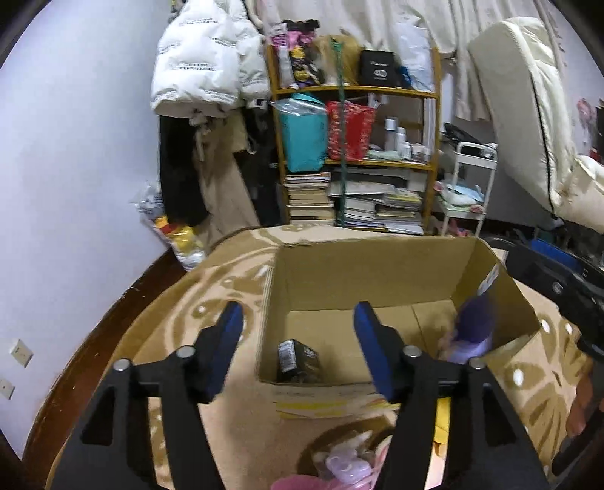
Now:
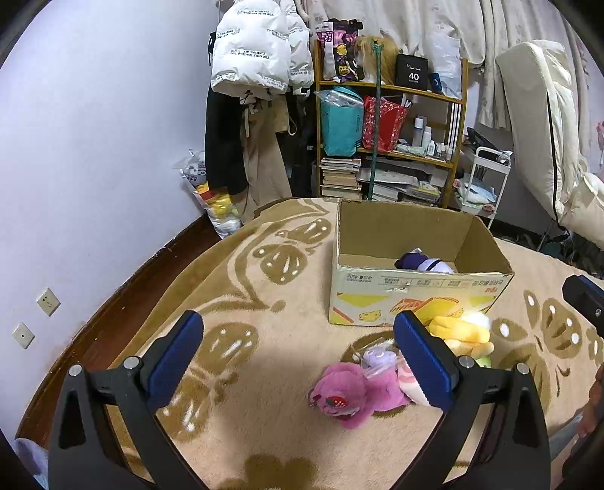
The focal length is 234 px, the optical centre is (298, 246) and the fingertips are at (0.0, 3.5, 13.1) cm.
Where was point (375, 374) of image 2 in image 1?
out of view
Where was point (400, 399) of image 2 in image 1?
out of view
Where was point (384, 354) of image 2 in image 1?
[352, 467]
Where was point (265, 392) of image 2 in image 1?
out of view
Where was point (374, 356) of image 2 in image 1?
[339, 470]
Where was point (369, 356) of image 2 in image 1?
[332, 468]
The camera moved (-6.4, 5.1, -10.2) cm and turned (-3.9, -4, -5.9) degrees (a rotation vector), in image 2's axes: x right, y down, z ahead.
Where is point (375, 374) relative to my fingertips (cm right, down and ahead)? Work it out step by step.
Same point in image 1: out of view, so can't triangulate
Depth by eye ≈ 20.6 cm
Right of the camera ≈ 8.0 cm
Down from the camera ≈ 13.3 cm
From the fingertips = (right, down, depth) - fingertips = (8.0, 13.3, 20.6) - (0.0, 3.5, 13.1) = (8.0, 9.8, 7.5) cm
Is that point where the fingertips would close? no
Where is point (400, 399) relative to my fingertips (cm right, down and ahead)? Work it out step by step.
Same point in image 1: out of view, so can't triangulate
Depth by eye ≈ 19.0 cm
Right of the camera ≈ 10.8 cm
Down from the camera ≈ 16.2 cm
From the fingertips = (right, down, depth) - fingertips = (10.8, 16.2, 19.0) - (0.0, 3.5, 13.1) = (10.8, 12.7, 5.9) cm
Is that point where the fingertips would close? no
